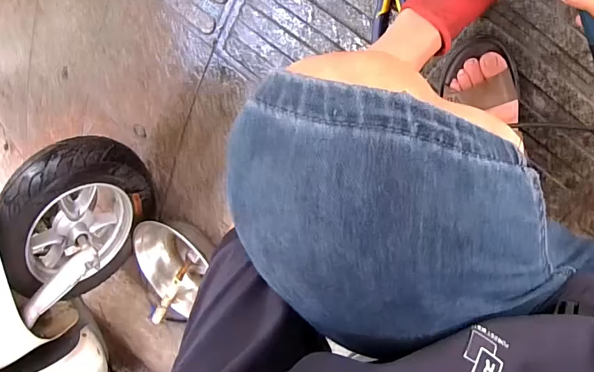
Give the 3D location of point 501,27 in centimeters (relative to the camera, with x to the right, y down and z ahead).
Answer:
(24.6, -20.1, 46.4)

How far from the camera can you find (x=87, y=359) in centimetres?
90.5

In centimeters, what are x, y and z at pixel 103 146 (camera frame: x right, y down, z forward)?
(-35.8, -6.1, 71.9)

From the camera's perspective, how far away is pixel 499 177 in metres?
0.166

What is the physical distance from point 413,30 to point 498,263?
270 millimetres

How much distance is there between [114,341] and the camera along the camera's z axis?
1335 mm

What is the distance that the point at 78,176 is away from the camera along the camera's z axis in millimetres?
694

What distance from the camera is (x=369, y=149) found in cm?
13.7

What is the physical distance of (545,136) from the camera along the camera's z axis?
0.495 meters

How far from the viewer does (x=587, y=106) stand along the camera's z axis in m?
0.450

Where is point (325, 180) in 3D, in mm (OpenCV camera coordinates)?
(9, -2, 139)

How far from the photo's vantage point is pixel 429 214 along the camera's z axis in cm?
14.1

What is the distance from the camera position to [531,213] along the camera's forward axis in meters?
0.182
